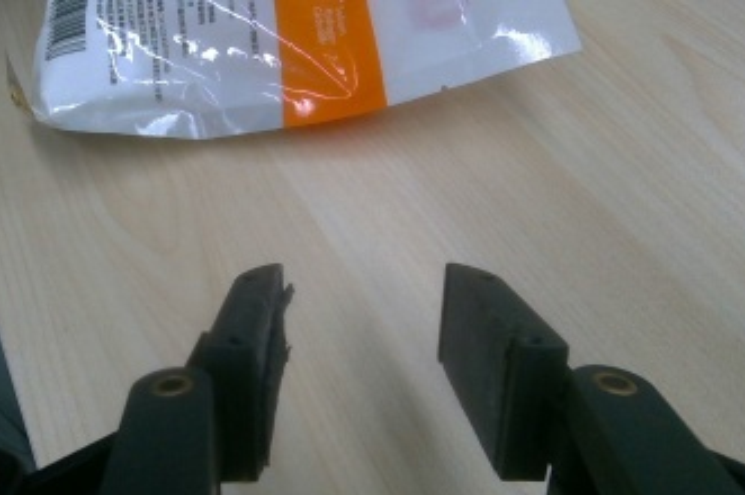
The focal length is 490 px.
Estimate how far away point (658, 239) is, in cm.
14.8
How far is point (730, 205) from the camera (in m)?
0.15
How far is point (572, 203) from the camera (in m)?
0.16
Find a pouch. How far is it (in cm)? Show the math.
Location: (293, 43)
Endpoints: (37, 69), (507, 69)
Size in the image = 507 - 37 = 470 px
Actual size ≈ 16.6 cm
Depth = focal length * actual size / size in the image = 490 * 16.6 / 470 = 17.3 cm
